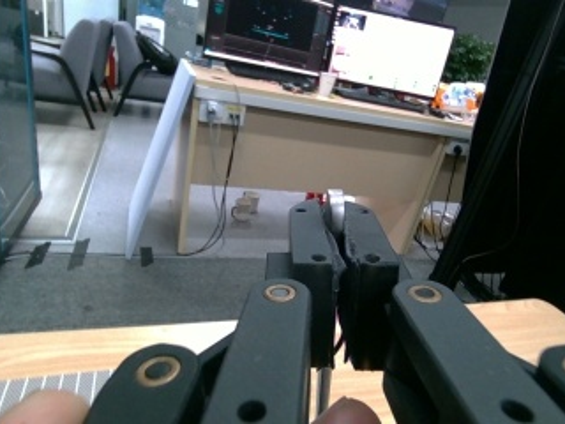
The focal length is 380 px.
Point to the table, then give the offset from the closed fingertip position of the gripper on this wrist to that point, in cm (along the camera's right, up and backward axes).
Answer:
(27, 348), offset (-24.2, -11.6, -23.6)

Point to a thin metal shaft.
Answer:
(323, 389)

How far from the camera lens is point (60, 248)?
5.130ft

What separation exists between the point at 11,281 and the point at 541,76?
1940 mm

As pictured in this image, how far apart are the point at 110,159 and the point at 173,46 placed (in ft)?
6.066

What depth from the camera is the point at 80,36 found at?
277.7 cm

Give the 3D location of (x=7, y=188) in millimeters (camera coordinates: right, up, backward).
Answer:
(-982, 85, -1393)

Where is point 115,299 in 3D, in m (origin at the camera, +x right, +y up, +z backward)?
(-0.585, -0.307, -1.361)

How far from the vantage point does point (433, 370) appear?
5.6cm

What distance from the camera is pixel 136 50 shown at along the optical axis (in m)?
3.360

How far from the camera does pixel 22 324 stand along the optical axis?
1.183m

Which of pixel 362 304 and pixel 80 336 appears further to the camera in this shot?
pixel 80 336

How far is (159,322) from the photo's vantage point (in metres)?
1.302

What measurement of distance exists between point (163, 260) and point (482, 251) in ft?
4.359

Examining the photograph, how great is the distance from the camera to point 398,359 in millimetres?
75

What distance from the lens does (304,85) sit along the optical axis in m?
1.718

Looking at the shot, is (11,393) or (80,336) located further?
(80,336)

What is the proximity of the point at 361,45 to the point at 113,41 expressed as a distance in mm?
2488

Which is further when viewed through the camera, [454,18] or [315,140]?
[454,18]
